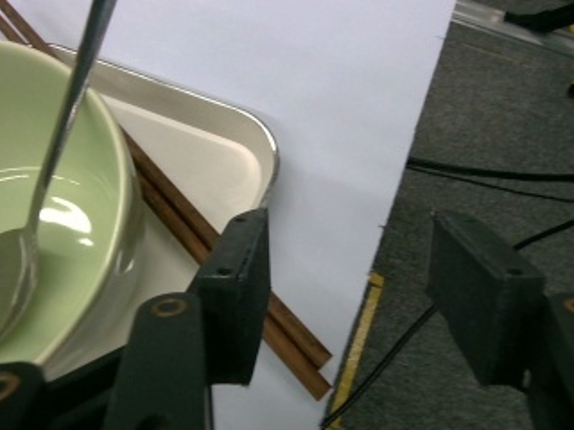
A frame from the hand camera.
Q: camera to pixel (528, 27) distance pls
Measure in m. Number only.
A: 1.011
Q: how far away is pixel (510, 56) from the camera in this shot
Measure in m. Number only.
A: 0.993
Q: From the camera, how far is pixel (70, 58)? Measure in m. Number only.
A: 0.191
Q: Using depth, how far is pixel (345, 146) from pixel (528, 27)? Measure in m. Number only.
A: 1.139
